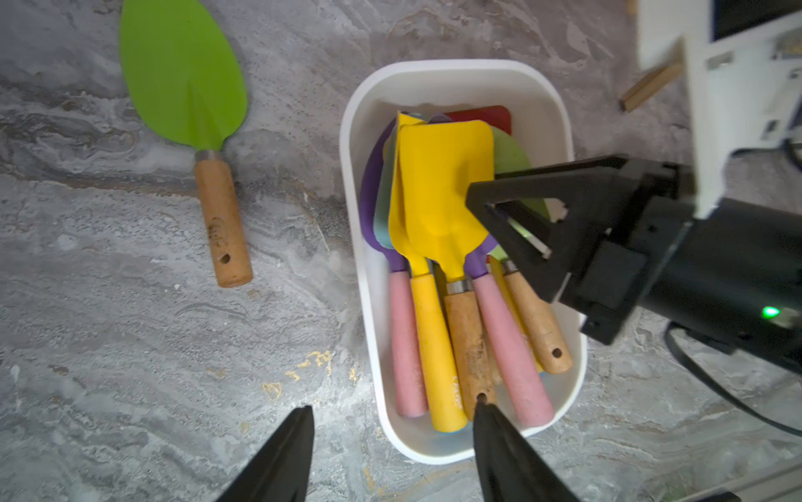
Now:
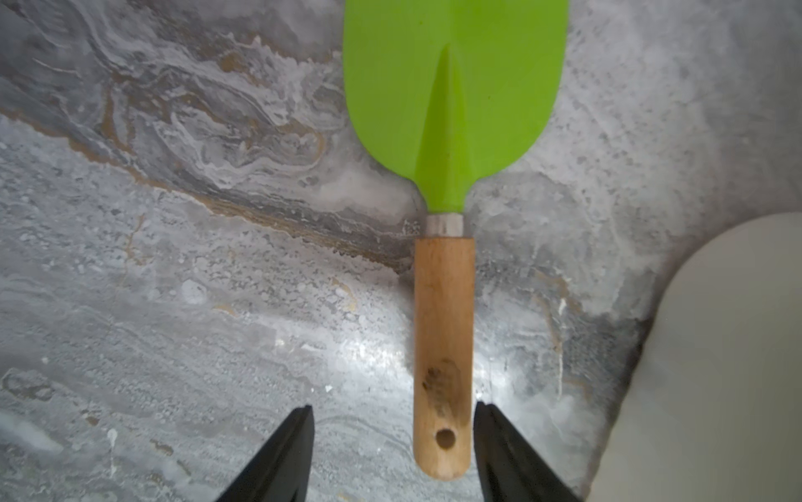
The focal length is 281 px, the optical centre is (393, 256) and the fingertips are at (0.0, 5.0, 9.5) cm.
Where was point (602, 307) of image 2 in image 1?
[328, 192]
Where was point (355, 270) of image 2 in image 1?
[173, 203]
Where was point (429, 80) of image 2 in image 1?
[180, 94]
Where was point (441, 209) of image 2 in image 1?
[200, 149]
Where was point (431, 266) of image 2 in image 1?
[198, 176]
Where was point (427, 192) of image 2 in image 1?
[196, 147]
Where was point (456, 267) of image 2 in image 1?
[211, 172]
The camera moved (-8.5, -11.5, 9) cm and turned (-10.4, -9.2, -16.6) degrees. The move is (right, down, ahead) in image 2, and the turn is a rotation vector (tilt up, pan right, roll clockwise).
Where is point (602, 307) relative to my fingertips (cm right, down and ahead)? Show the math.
Same point in image 1: (328, 192)
Lens distortion: small
With the camera's turn undone = (328, 192) rotated by (10.4, 9.2, 16.6) degrees = (400, 127)
Disparity in x = 400 - 602 = -202 px
Pixels from centre = 400 - 393 = 7 px
Depth = (focal length × move right - pixels from centre × move ahead) / disparity = (281 × (-8.5) - 7 × 9) / (-202) = (-2388.5 - 63) / (-202) = -2451.5 / (-202) = 12.1 cm
Right of the camera ≈ 9.0 cm
Down from the camera ≈ 2.0 cm
From the fingertips = (right, down, depth) - fingertips = (9.0, 2.0, 12.1) - (0.0, 5.0, 9.5) = (9.0, -3.0, 2.6) cm
Between the fingers? no
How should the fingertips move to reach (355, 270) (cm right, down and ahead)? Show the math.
Same point in image 1: (173, 203)
Lens distortion: small
With the camera's turn undone = (173, 203) rotated by (10.4, 9.2, 16.6) degrees = (255, 103)
Disparity in y = 103 - 270 = -167 px
Pixels from centre = 103 - 256 = -153 px
Depth = (focal length × move down - pixels from centre × move ahead) / disparity = (281 × (-11.5) - (-153) × 9) / (-167) = (-3231.5 - (-1377)) / (-167) = -1854.5 / (-167) = 11.1 cm
Right of the camera = (x - centre x) × depth / focal length = (355 - 393) × 11.1 / 281 = -1.5 cm
Down from the camera = (y - centre y) × depth / focal length = (270 - 256) × 11.1 / 281 = 0.6 cm
From the fingertips = (right, down, depth) - fingertips = (-1.5, 0.6, 11.1) - (0.0, 5.0, 9.5) = (-1.5, -4.4, 1.6) cm
Between the fingers? no
